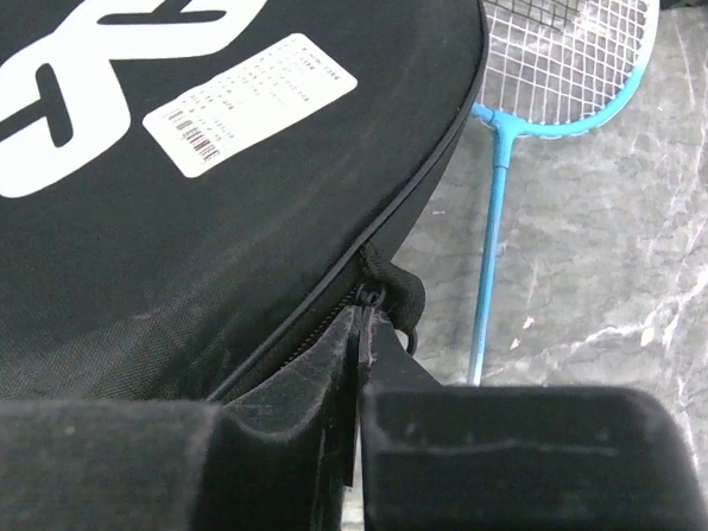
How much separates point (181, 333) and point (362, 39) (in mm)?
117

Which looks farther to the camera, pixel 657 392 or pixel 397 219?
pixel 657 392

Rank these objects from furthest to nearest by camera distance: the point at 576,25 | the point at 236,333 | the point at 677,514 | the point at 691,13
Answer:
the point at 691,13, the point at 576,25, the point at 236,333, the point at 677,514

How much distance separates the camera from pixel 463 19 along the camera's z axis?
0.194 m

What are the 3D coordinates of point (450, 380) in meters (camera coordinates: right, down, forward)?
(0.052, 0.062, 0.274)

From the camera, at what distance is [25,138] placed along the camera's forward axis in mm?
170

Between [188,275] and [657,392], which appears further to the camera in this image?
[657,392]

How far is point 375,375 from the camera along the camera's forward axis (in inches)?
3.58

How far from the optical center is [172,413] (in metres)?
0.034

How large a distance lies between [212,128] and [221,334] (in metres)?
0.068

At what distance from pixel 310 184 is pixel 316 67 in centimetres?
4.5

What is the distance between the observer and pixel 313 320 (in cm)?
15.7

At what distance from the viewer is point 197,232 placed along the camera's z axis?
157 mm

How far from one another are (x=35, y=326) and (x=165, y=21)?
0.115 metres

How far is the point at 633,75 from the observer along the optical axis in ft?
1.011

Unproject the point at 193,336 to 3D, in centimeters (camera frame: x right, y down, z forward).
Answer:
(-4.4, 2.0, 14.6)

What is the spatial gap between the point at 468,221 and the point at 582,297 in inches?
3.22

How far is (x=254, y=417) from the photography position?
2.84 inches

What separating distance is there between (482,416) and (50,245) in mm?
157

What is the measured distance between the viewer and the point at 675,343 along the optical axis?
30.0 centimetres

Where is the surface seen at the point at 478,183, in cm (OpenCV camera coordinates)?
(7.1, -4.7, 28.8)

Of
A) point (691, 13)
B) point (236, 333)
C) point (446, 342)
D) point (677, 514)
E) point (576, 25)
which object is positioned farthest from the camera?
point (691, 13)

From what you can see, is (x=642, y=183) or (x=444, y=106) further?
(x=642, y=183)
